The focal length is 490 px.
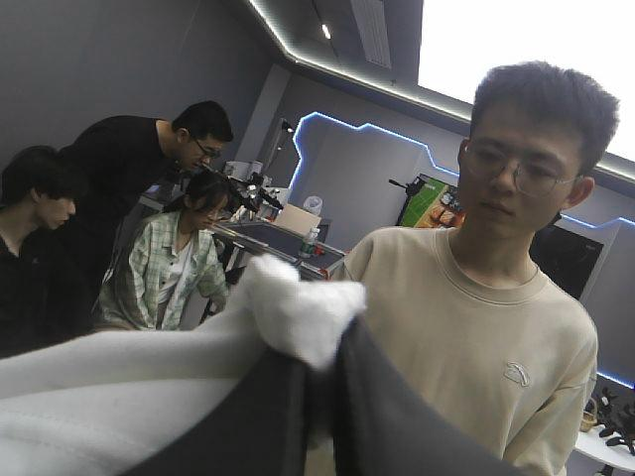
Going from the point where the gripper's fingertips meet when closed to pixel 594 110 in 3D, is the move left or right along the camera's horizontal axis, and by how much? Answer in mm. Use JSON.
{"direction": "right", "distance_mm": 408}

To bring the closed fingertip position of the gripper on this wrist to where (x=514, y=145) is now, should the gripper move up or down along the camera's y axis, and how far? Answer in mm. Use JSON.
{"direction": "up", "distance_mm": 139}

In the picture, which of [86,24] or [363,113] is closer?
[86,24]

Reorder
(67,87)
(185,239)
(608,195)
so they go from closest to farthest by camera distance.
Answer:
(185,239), (67,87), (608,195)

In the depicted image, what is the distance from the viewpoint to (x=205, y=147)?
2.191 m

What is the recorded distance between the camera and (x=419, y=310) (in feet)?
2.873

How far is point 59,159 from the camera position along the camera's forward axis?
1.559 meters

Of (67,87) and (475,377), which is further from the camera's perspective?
(67,87)

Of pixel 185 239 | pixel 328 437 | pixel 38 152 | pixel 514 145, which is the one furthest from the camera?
pixel 185 239

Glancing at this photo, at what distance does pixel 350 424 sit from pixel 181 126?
222.2 centimetres

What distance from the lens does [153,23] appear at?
337.8 centimetres

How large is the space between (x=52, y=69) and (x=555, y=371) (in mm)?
2869

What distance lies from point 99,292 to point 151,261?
0.239 m

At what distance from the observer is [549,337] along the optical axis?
33.33 inches

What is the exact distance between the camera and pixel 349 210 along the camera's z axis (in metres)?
5.158

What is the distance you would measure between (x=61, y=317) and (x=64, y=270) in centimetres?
18.0

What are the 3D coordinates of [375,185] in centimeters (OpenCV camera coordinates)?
(61.8, -30.4, 512.9)

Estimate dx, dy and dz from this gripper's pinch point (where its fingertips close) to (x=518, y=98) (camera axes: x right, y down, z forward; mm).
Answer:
(304, -209, 626)

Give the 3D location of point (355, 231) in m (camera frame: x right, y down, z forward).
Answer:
(0.409, 0.174, 5.115)

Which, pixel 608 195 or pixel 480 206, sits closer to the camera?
pixel 480 206

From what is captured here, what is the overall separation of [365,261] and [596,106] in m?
0.460

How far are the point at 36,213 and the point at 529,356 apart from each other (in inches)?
55.83

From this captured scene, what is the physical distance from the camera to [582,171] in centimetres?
77.4

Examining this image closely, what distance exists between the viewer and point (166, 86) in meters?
3.772

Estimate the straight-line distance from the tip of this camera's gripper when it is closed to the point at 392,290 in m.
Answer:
0.797

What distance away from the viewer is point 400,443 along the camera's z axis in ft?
0.218

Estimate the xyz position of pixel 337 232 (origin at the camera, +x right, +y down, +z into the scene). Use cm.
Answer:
(22.5, 18.6, 515.8)
